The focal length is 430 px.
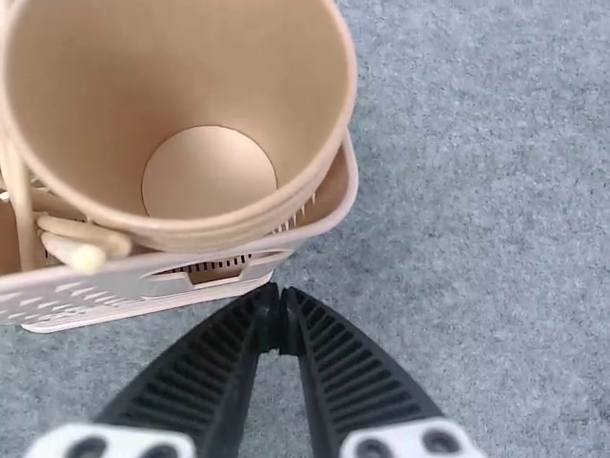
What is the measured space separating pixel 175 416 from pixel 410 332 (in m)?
0.221

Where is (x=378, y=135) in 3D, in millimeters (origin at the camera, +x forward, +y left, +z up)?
(310, -56, 66)

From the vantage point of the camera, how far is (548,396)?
288 mm

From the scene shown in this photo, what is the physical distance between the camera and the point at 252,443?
24.7 cm

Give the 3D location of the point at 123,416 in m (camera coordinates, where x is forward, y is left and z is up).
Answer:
(0.080, 0.033, -0.035)

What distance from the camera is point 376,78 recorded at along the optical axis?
12.61 inches

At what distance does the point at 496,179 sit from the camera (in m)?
0.320

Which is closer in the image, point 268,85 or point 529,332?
point 268,85

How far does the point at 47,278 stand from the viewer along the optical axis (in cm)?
11.1

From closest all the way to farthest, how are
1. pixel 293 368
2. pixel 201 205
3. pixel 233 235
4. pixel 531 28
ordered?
pixel 233 235, pixel 201 205, pixel 293 368, pixel 531 28

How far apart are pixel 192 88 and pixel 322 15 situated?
0.215ft

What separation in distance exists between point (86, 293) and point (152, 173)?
0.167 feet

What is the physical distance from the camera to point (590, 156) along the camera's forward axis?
1.117 ft

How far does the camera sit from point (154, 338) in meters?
0.251

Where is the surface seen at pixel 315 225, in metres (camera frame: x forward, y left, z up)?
(0.122, -0.004, 0.000)

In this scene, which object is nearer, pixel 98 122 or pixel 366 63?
pixel 98 122

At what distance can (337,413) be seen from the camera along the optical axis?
86 millimetres

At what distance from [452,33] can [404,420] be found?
336 millimetres

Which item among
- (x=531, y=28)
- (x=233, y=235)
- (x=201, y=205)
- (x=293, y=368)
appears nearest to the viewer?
(x=233, y=235)

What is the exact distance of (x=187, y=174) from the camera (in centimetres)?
17.2

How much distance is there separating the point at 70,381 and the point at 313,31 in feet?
0.742

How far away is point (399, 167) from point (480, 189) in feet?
0.206

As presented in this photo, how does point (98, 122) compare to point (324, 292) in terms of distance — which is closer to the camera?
point (98, 122)
